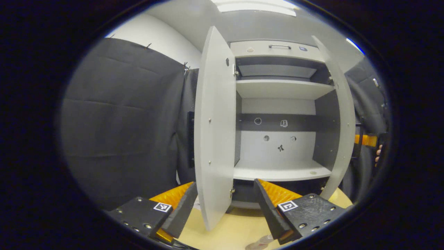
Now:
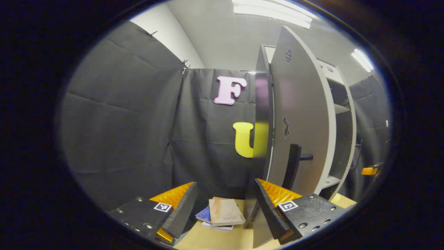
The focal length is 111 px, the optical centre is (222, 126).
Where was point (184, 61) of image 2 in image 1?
[184, 64]
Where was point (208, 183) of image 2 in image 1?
hidden
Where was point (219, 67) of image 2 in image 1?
hidden
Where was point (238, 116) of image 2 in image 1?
hidden
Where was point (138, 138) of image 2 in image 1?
[148, 128]
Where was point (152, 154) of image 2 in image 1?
[160, 141]
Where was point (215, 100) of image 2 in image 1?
hidden
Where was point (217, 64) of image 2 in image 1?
hidden
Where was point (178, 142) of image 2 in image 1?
[183, 131]
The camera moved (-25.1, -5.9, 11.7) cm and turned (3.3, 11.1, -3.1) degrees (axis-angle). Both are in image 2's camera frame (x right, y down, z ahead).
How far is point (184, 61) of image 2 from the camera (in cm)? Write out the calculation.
Match in image 1: (184, 64)
Lens distortion: too large to triangulate
Estimated depth: about 112.9 cm
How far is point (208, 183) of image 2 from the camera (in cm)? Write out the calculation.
Match in image 1: hidden, so can't triangulate
Estimated depth: about 86.4 cm
